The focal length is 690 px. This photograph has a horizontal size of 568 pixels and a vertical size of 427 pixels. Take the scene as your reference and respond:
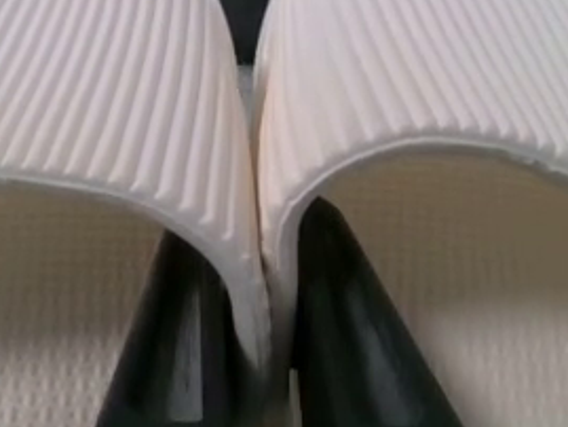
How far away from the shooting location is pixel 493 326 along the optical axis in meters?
0.13

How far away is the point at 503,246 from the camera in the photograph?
0.14 meters

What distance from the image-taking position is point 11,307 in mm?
121

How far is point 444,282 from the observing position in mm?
136

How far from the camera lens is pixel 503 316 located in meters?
0.13
